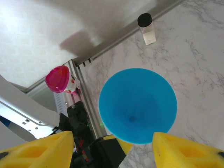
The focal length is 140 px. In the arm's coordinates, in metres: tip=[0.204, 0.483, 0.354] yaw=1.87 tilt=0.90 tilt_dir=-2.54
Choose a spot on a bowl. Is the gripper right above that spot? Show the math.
Bowl: pixel (137, 105)
Spot straight below the gripper: (156, 143)
Error right in the picture ≈ 0.009 m (as if seen from straight overhead; perspective puts the point's pixel left of the landing spot)
Error up in the picture ≈ 0.035 m
Picture right, in the arm's axes = (cos(yaw), sin(yaw)) = (cos(1.87), sin(1.87)) = (-0.295, 0.956)
Picture up, in the arm's axes = (-sin(yaw), cos(yaw)) = (-0.956, -0.295)
Move = error right * picture right + error up * picture up = 0.009 * (-0.295, 0.956) + 0.035 * (-0.956, -0.295) = (-0.036, -0.002) m
New position = tip + move = (0.204, 0.483) + (-0.036, -0.002) = (0.168, 0.481) m
Distance to move = sqrt((-0.036)^2 + (-0.002)^2) = 0.036 m
Lined up (within 0.02 m)? 0.036 >= 0.02, so no
